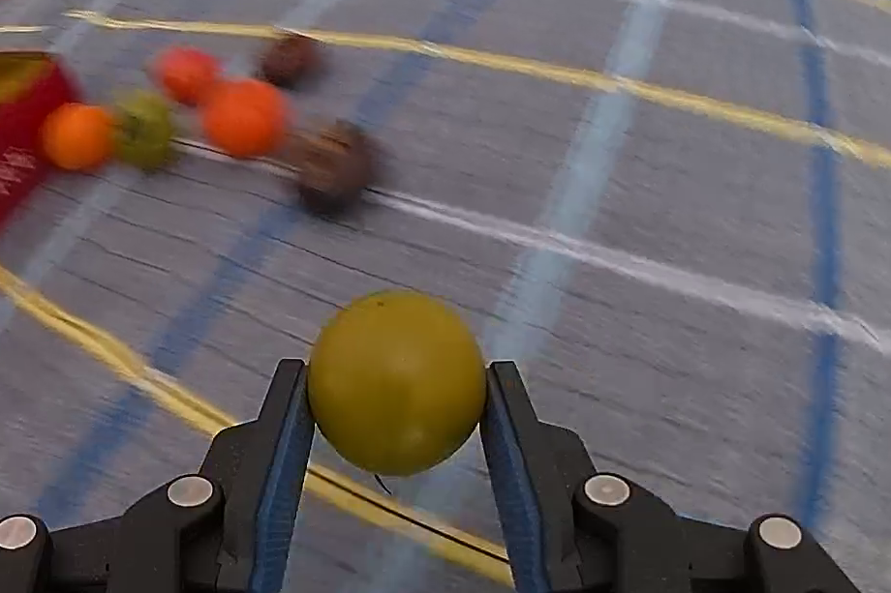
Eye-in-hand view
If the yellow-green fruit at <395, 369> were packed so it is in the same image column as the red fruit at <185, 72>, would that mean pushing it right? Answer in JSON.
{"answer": "no"}

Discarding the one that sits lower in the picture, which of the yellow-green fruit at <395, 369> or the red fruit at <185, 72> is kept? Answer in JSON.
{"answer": "the red fruit"}

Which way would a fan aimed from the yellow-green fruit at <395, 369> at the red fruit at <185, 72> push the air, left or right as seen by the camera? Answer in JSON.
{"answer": "left"}

